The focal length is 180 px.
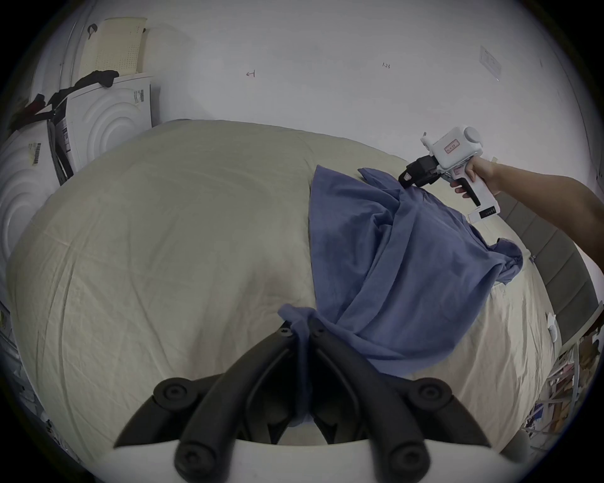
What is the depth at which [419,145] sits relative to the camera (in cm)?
77.8

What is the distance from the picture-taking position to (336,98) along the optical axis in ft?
2.232

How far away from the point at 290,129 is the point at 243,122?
0.761ft

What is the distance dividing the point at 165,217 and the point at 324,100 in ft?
2.896

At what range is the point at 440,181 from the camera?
0.672 meters

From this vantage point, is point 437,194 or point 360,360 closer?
point 360,360

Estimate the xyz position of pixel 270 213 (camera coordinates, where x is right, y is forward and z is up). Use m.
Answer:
(-0.041, 0.225, 0.036)

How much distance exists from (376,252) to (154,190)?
1.118 ft

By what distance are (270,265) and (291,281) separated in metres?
0.026

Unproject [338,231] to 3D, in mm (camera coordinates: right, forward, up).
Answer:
(42, 207, 12)

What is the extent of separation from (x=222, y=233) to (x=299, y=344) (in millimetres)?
146

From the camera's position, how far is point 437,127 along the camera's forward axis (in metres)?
0.678

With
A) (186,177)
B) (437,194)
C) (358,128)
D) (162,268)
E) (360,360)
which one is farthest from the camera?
(358,128)

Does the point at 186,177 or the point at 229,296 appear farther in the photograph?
the point at 186,177

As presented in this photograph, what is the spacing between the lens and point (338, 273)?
0.576 feet

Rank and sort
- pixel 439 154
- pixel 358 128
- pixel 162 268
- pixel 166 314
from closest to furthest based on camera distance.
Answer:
pixel 166 314, pixel 162 268, pixel 439 154, pixel 358 128

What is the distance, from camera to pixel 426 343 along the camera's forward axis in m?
0.122

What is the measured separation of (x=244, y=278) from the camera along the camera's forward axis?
6.12 inches

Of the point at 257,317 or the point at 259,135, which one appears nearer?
the point at 257,317

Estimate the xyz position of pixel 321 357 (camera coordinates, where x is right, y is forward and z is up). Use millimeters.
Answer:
(9, 72, -54)

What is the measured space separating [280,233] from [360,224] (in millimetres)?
100

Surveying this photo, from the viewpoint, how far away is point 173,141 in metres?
0.394

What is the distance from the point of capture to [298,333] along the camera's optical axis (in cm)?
9.2
